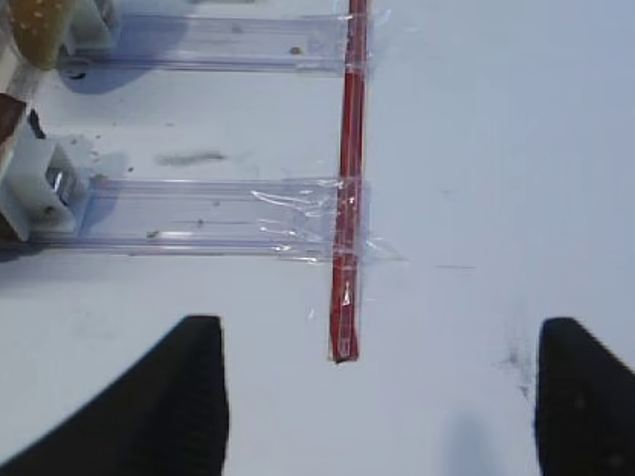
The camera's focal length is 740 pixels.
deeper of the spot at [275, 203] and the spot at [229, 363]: The spot at [275, 203]
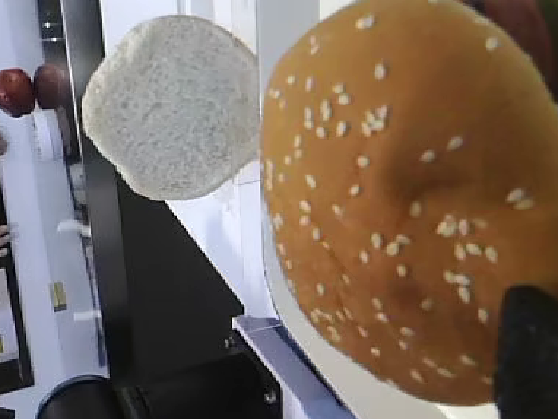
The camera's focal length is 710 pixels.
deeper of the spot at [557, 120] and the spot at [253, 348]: The spot at [253, 348]
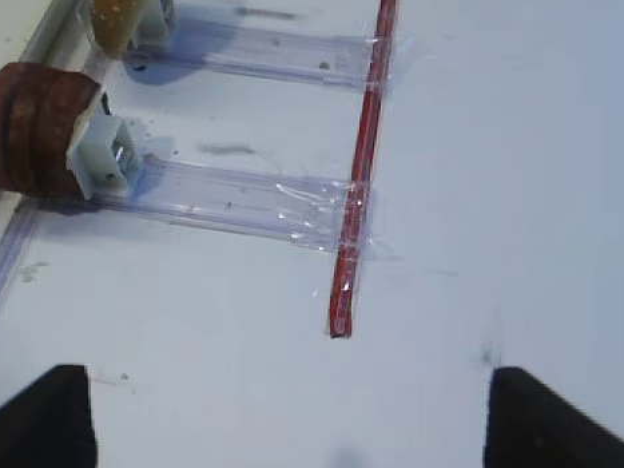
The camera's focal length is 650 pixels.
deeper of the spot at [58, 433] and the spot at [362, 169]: The spot at [362, 169]
